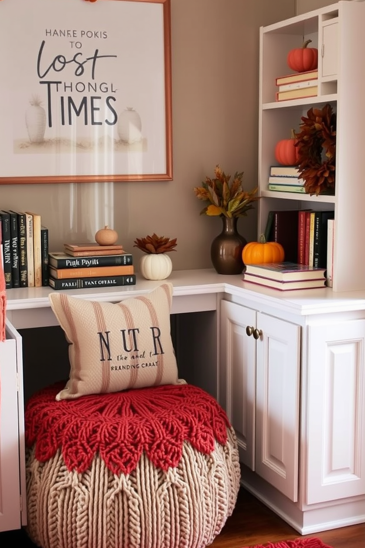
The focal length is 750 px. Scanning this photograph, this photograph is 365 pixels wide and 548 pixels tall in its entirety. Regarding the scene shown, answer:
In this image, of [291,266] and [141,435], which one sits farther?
[291,266]

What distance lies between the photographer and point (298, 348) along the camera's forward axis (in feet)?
8.00

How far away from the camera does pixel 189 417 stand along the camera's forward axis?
92.7 inches

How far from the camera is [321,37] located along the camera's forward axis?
8.87 ft

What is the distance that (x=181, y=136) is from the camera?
318 cm

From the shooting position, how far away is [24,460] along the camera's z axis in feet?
7.72

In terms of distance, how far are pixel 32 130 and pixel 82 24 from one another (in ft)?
1.51

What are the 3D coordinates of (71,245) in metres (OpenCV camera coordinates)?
(-0.43, -0.11, 2.93)

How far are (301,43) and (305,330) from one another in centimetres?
139

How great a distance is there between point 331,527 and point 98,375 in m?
0.95

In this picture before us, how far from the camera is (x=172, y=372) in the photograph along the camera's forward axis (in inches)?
103

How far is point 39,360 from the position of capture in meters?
3.10

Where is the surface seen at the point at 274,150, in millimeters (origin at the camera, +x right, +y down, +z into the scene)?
(392, -526, 3211)

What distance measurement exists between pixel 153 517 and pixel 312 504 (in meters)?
0.61

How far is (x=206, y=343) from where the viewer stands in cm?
307

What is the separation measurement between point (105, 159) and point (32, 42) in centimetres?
52

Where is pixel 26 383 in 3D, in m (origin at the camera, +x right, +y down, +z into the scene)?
(-0.64, 0.45, 3.10)

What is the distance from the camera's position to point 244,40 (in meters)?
3.23

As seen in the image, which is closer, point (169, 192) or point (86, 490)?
point (86, 490)

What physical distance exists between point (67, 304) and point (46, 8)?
3.90ft

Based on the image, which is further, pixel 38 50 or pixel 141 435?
pixel 38 50
